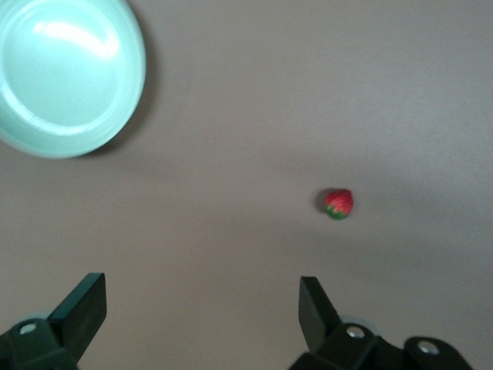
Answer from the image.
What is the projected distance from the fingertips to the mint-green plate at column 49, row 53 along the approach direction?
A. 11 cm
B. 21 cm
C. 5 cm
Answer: B
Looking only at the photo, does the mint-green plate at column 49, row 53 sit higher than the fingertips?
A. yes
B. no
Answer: A
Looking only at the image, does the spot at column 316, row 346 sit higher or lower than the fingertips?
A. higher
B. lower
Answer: B
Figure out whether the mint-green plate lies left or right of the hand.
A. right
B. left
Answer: B
